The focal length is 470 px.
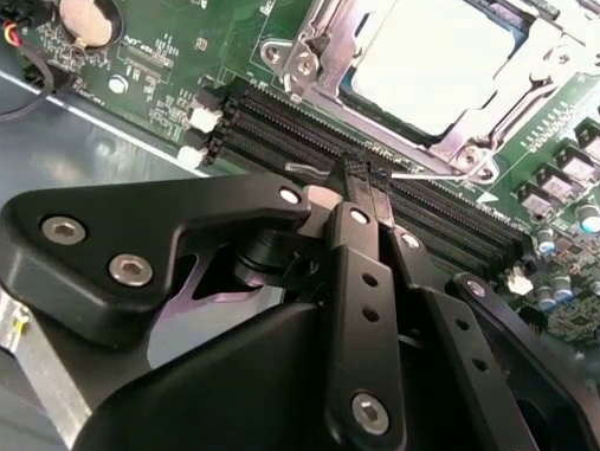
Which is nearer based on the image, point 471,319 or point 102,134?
point 471,319

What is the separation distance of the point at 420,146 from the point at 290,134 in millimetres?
52

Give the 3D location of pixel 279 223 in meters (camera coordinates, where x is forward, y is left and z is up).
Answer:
(0.109, 0.005, 0.001)

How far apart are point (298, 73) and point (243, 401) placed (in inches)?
5.14

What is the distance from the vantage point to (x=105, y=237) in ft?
0.248

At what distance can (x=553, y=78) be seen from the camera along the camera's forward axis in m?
0.147

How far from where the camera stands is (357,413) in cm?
6.2

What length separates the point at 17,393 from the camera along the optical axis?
8.1 centimetres

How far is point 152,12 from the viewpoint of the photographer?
17.0 centimetres

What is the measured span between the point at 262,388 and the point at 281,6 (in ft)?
0.433

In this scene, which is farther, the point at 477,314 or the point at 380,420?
the point at 477,314

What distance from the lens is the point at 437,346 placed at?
3.38 inches

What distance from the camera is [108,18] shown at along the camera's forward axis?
0.169 metres

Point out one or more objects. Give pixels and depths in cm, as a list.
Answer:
- cpu cover (327, 17): 15.0 cm

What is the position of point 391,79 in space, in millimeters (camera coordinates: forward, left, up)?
(157, -31, 49)

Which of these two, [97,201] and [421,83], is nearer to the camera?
[97,201]

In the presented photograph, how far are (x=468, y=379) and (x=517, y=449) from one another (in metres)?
0.012

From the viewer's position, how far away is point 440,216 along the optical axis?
201 mm
